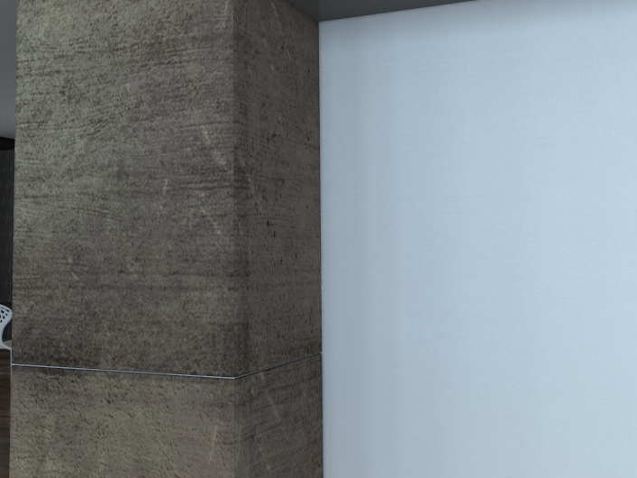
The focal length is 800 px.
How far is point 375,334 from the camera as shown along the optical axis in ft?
5.67

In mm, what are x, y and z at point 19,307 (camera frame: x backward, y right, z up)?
(-1582, -597, -138)

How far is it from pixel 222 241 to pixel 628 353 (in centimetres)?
79

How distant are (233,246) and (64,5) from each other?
62 centimetres

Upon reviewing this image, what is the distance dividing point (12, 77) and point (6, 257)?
5.03 m

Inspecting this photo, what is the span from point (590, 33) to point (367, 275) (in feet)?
2.18

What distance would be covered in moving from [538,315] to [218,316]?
64 cm

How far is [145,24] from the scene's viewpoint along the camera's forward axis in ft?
4.86

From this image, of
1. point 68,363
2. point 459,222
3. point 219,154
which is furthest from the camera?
point 459,222

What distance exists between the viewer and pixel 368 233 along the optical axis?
1736mm

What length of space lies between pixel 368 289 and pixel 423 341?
160 millimetres

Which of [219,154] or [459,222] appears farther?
[459,222]

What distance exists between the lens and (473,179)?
1653mm

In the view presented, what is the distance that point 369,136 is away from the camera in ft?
5.71

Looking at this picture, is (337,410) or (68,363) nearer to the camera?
(68,363)

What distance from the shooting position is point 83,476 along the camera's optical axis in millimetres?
1515

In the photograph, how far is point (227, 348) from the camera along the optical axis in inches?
55.3

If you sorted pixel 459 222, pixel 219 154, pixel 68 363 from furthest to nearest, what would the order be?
1. pixel 459 222
2. pixel 68 363
3. pixel 219 154

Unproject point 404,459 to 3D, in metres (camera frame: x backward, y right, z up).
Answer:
(-1.70, 0.18, -0.46)

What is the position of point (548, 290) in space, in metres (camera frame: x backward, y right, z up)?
(-1.59, 0.45, -0.10)

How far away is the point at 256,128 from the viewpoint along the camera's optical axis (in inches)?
58.6

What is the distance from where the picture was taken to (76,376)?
1.53 m

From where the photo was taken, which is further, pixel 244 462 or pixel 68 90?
pixel 68 90
